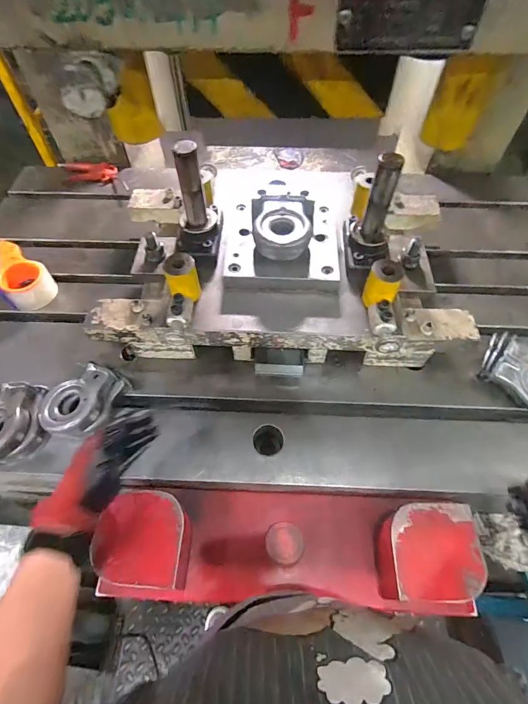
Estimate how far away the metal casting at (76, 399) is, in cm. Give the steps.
Edge pixels: (43, 430), (122, 377)
Real size parallel to the image plane ≈ 16.2 cm
Apparent size = sqrt((122 - 43)^2 + (430 - 377)^2) = 95 px
Focal length ≈ 360 px
Depth = focal length * real size / apparent size = 360 * 16.2 / 95 = 61.4 cm
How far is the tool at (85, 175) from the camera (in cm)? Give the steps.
Edge pixels: (61, 168), (118, 169)
Real size parallel to the image plane ≈ 15.2 cm
Apparent size = sqrt((118 - 61)^2 + (169 - 168)^2) = 57 px
Depth = focal length * real size / apparent size = 360 * 15.2 / 57 = 96.0 cm
